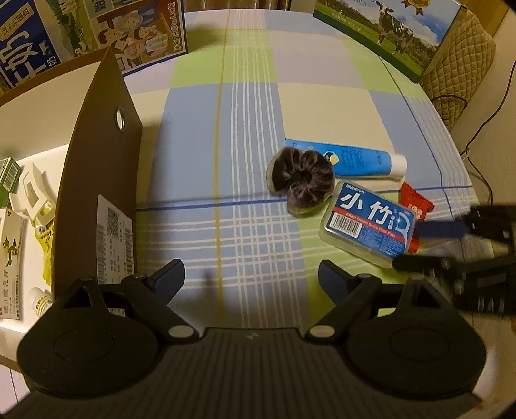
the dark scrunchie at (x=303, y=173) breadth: 5.7cm
